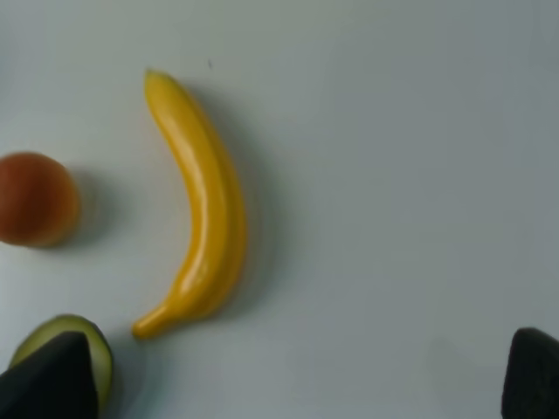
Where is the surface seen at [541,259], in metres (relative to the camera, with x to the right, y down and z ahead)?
(0.174, 0.033, 0.358)

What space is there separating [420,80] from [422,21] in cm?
4.8

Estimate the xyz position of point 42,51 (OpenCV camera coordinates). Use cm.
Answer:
(-19.0, -12.6, 42.7)

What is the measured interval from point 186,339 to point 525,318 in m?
0.225

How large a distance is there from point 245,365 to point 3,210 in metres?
0.184

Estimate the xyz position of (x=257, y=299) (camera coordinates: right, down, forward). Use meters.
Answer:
(-0.017, 0.062, 0.367)

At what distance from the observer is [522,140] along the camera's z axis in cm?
37.8

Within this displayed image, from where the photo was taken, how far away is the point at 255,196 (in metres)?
0.384

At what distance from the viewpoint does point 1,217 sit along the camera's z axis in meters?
0.337

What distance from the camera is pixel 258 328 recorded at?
363mm

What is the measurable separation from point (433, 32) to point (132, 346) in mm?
314

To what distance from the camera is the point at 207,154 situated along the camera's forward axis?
1.150ft

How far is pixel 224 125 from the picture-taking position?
399 millimetres

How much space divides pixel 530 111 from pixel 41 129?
1.186 feet

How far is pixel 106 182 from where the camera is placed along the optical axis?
0.397m

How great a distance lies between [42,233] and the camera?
352mm

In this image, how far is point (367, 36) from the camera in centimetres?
40.4

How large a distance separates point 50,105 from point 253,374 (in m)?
0.256
